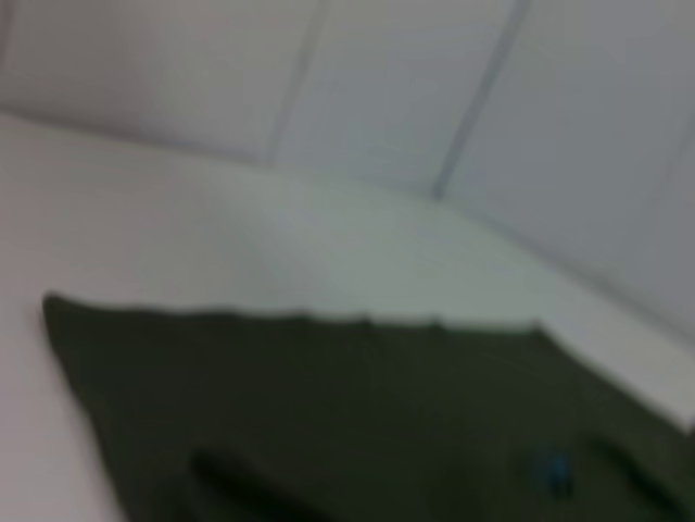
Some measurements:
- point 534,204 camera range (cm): 107.8
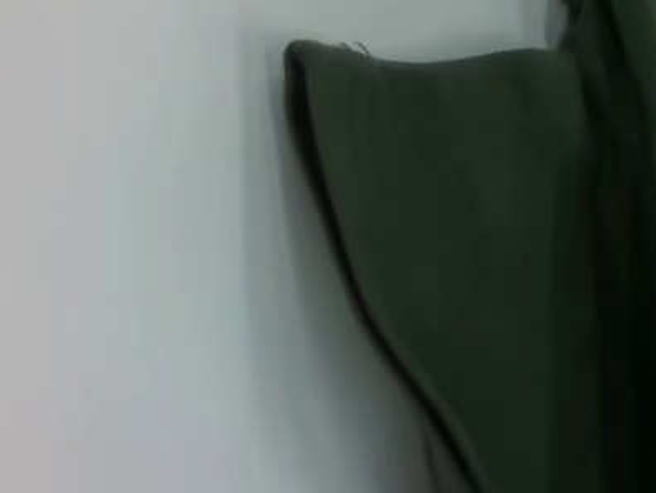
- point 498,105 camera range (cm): 23.0
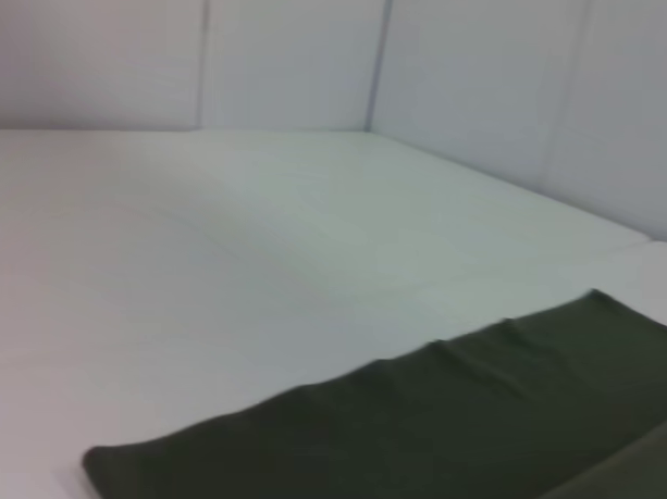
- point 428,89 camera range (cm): 117.6
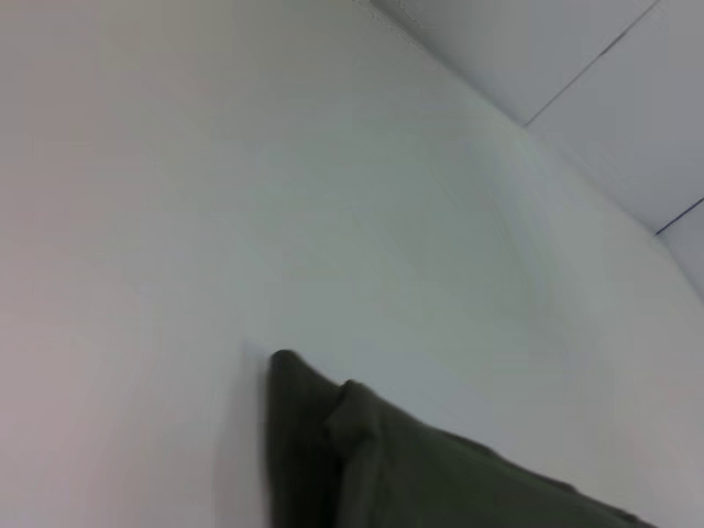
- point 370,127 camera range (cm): 57.9
